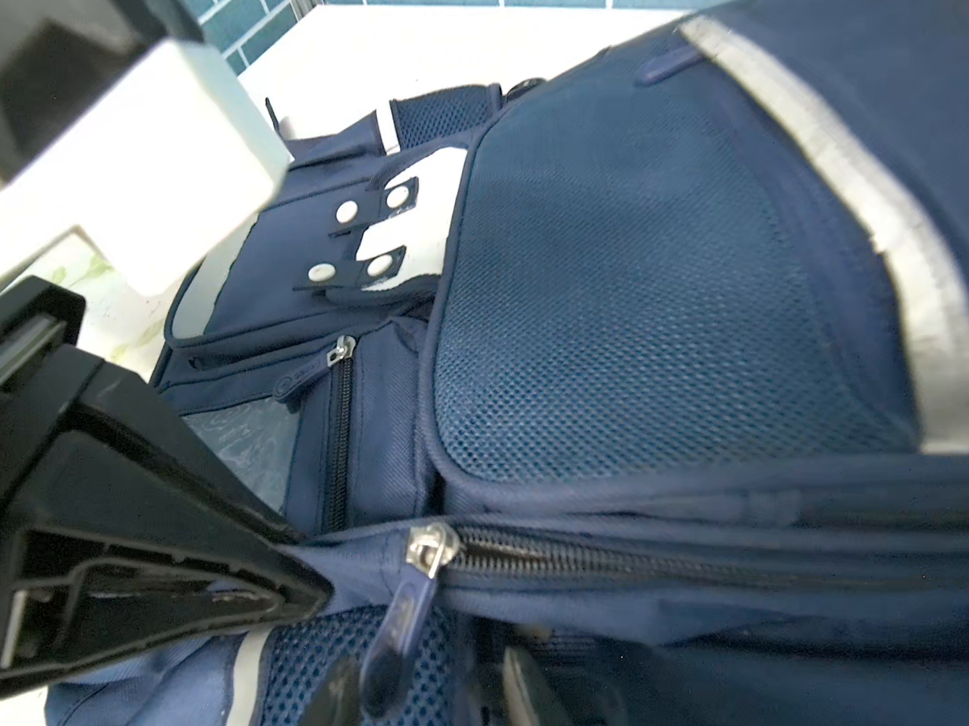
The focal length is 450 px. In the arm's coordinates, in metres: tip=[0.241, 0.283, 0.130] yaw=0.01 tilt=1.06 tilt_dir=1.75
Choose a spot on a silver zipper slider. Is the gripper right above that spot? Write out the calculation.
Silver zipper slider: at (431, 546)
Going straight down, the gripper lands at: (447, 682)
Gap right in the image ≈ 0.003 m
Gap up in the image ≈ 0.024 m
Image right, in the arm's axes = (cos(yaw), sin(yaw)) = (cos(0.01), sin(0.01)) = (1.000, 0.010)
Image up, in the arm's axes = (-sin(yaw), cos(yaw)) = (-0.010, 1.000)
Move = gap right · image right + gap up · image up = 0.003 · (1.000, 0.010) + 0.024 · (-0.010, 1.000) = (0.003, 0.024) m
Goal = tip + move = (0.241, 0.283) + (0.003, 0.024) = (0.244, 0.307) m
Length of the move = √(0.003² + 0.024²) = 0.024 m
Lined up (within 0.02 m)? 0.024 ≥ 0.02, so no
